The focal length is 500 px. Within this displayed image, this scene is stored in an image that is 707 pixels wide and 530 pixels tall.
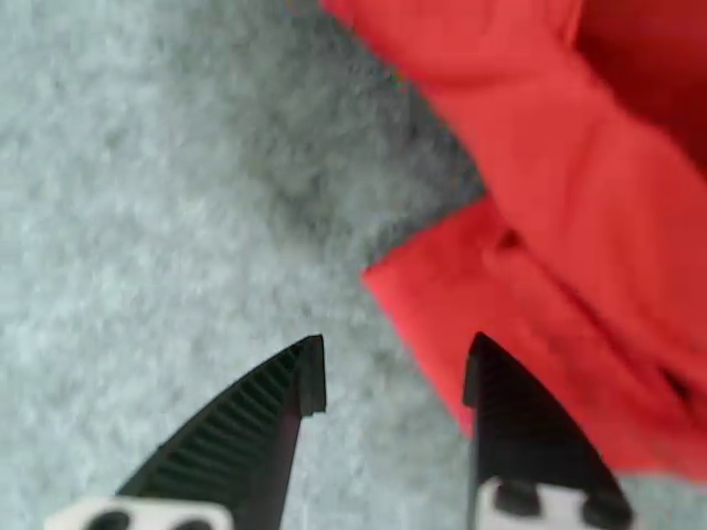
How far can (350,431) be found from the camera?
169 millimetres

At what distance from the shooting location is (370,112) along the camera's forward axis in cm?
13.6

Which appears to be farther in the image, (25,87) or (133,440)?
(133,440)

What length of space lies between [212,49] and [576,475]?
0.128 metres

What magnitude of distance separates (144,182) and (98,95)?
26 millimetres

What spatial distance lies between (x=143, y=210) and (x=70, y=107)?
0.109 feet

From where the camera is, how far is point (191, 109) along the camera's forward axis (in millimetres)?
137

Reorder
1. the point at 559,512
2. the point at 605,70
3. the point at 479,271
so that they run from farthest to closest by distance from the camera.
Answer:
the point at 479,271 > the point at 605,70 > the point at 559,512

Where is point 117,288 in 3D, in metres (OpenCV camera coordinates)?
(-0.072, 0.007, 0.155)

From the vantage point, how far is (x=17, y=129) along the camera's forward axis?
14.0 centimetres

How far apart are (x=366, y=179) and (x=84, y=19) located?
8.5 centimetres

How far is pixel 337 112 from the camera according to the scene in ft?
0.448

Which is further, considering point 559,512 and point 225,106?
point 225,106

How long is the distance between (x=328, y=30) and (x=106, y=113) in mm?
65

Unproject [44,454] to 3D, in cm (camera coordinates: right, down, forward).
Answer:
(-10.8, 6.7, 17.6)

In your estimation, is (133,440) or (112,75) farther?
(133,440)

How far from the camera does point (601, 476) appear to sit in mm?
81

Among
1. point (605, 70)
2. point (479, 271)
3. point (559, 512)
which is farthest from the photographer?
point (479, 271)

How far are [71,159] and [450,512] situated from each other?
0.557 ft

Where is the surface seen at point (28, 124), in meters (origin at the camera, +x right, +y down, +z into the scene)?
(-0.090, -0.040, 0.140)

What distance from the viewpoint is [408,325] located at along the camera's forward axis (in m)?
0.153

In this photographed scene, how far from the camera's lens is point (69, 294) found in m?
0.156

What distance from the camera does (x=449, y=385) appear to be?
15.9 cm
